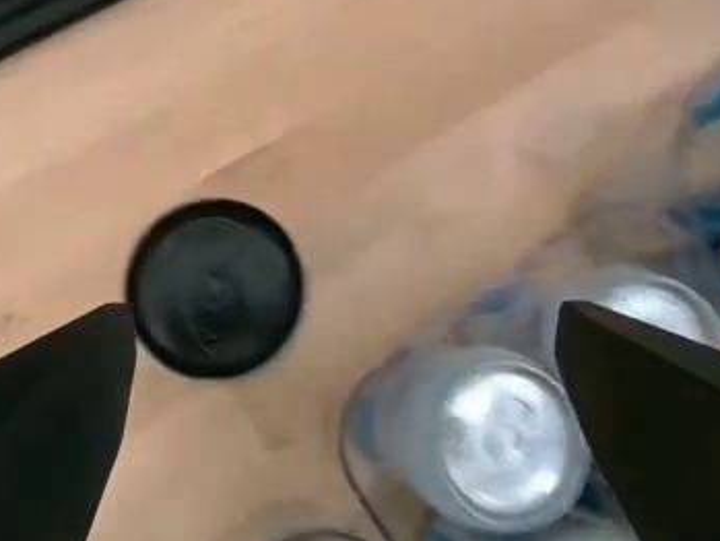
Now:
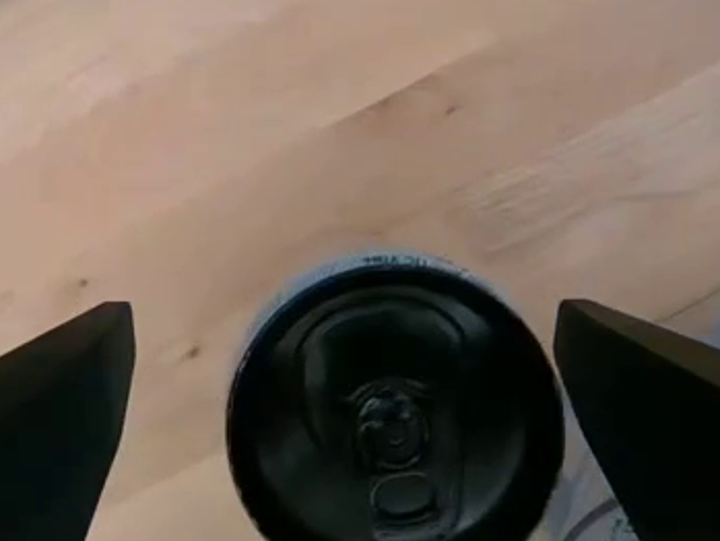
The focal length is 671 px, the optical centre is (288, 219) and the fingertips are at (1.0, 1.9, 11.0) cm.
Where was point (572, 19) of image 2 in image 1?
[355, 105]
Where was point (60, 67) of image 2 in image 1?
out of view
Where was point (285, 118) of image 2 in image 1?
[156, 185]
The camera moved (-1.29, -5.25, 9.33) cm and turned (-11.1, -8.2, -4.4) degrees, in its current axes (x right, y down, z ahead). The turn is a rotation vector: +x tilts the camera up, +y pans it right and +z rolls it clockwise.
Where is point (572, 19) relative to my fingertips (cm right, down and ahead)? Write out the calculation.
Same point in image 1: (355, 105)
Lens distortion: small
Without the rotation = (355, 105) rotated by (11.1, 8.2, 4.4) degrees = (475, -30)
Shift in x = 475 − 572 = -97 px
Pixels from centre = 475 − 288 = 187 px
Depth = (focal length × move right − pixels from centre × move ahead) ÷ shift = (671 × (-1.29) − 187 × 9.33) ÷ (-97) = (-865.59 − 1744.71) ÷ (-97) = -2610.3 ÷ (-97) = 26.9 cm
Right of the camera = (x − centre x) × depth ÷ focal length = (572 − 288) × 26.9 ÷ 671 = 11.4 cm
Down from the camera = (y − centre y) × depth ÷ focal length = (19 − 219) × 26.9 ÷ 671 = -8.0 cm
From the fingertips = (right, down, depth) − fingertips = (11.4, -8.0, 26.9) − (1.0, 1.9, 11.0) = (10.4, -9.9, 15.9) cm
Between the fingers? no
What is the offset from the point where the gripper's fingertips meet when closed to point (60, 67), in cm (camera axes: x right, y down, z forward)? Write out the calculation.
Same point in image 1: out of view, so can't triangulate
Depth by eye ≈ 27.2 cm
Right of the camera = (x − centre x) × depth ÷ focal length = (60 − 288) × 27.2 ÷ 671 = -9.2 cm
Down from the camera = (y − centre y) × depth ÷ focal length = (67 − 219) × 27.2 ÷ 671 = -6.2 cm
From the fingertips = (right, down, depth) − fingertips = (-9.2, -6.2, 27.2) − (1.0, 1.9, 11.0) = (-10.2, -8.1, 16.2) cm
Between the fingers? no
